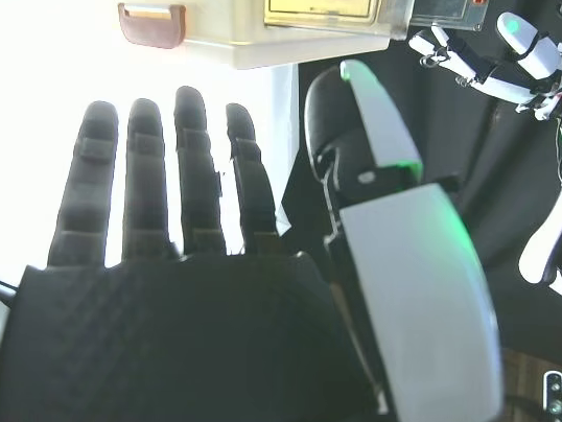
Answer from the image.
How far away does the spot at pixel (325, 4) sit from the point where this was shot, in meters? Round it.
0.19 meters.
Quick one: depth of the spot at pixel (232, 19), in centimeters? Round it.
The camera is 20 centimeters from the spot at pixel (232, 19).
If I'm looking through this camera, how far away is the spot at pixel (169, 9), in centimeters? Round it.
Depth: 22 centimeters.
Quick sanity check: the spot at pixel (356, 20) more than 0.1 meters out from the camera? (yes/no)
Yes.
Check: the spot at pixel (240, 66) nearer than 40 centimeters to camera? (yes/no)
Yes.
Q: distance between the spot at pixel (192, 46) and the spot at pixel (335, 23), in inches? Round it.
They're about 4 inches apart.
